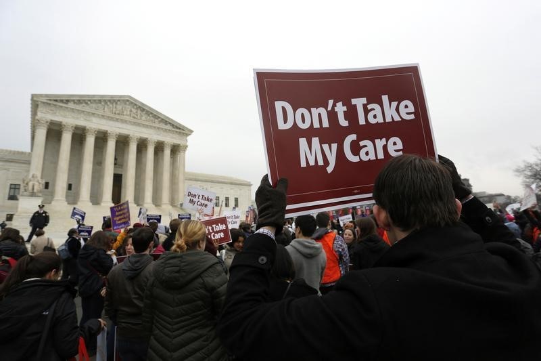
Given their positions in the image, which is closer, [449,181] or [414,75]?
[449,181]

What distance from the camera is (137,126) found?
3803 centimetres

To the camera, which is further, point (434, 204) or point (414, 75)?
point (414, 75)

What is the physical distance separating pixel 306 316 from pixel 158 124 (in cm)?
4257

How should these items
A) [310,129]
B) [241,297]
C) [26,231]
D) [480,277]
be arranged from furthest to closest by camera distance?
[26,231]
[310,129]
[241,297]
[480,277]

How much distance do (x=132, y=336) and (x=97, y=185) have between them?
39.6m

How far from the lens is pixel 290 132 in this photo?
78.4 inches

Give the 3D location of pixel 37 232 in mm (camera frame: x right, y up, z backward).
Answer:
(-5658, -1265, -7164)

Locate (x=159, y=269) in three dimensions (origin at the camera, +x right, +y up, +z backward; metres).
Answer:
(-1.02, -0.81, -2.70)

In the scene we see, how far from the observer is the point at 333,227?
48.9 ft

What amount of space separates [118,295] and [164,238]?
172 inches

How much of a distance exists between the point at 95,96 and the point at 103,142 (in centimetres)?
590

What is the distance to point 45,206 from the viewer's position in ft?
96.6

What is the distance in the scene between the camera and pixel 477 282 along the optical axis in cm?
86

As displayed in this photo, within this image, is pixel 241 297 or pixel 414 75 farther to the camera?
pixel 414 75

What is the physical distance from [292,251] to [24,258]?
279 cm

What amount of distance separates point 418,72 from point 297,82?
1.00m

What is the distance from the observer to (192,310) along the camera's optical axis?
259 centimetres

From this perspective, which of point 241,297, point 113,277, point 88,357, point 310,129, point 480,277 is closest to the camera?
point 480,277

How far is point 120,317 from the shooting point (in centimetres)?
345

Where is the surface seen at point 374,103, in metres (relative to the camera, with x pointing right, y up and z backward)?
(0.78, 0.57, -2.21)

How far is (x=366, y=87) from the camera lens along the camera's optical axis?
2.21 meters

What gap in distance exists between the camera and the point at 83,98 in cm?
3441
